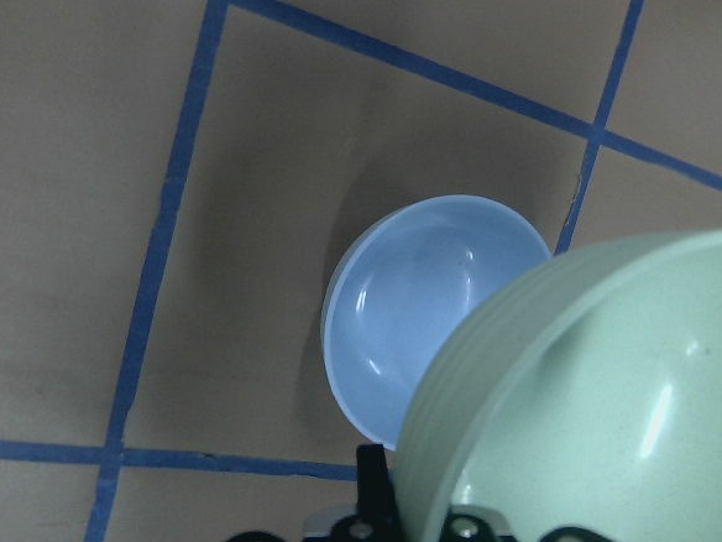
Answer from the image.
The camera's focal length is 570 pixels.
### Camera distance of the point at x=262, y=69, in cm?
about 28.8 centimetres

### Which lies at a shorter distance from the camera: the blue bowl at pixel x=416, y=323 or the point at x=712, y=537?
the point at x=712, y=537

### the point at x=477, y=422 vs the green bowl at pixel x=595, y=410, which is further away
the green bowl at pixel x=595, y=410

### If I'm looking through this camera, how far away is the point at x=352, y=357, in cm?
about 31.5 centimetres

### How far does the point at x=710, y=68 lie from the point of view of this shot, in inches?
about 15.3 inches

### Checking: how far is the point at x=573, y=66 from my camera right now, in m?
about 0.351 metres

